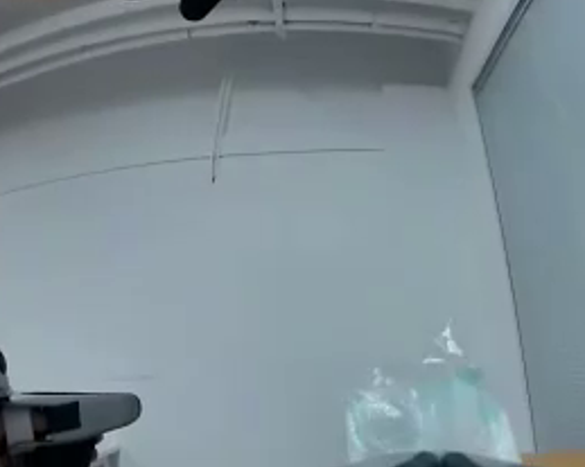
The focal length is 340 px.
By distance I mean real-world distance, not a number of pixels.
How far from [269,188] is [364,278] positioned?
688 millimetres

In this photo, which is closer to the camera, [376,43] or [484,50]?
[484,50]

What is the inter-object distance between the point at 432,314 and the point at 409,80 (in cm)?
150.1

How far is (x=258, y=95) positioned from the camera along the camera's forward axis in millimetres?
2122

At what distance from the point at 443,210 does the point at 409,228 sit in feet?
0.730

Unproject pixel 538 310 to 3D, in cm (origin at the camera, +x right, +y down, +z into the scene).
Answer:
(90.9, 28.1, 103.0)

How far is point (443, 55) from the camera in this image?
2.068m

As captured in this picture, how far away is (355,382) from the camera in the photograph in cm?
146.5

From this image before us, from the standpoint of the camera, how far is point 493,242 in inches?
54.23

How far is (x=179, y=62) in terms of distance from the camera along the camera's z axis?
2327 millimetres

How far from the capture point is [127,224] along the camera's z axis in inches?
76.02

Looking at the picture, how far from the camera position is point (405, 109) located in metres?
1.969

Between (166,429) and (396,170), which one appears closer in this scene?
(166,429)

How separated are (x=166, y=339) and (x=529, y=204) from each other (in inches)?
68.43

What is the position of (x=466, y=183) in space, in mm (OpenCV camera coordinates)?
(926, -303, 1718)

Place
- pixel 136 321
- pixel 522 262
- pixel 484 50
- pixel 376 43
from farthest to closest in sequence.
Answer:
pixel 376 43, pixel 136 321, pixel 484 50, pixel 522 262

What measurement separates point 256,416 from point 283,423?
12.7 centimetres

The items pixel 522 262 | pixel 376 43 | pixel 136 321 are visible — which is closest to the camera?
pixel 522 262

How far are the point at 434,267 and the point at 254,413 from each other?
1.116 metres

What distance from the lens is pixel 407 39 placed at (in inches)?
86.61

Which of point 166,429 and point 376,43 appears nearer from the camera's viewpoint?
point 166,429

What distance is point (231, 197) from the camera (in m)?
1.891

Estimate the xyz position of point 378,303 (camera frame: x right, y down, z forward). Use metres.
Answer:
(0.392, 0.332, 1.577)
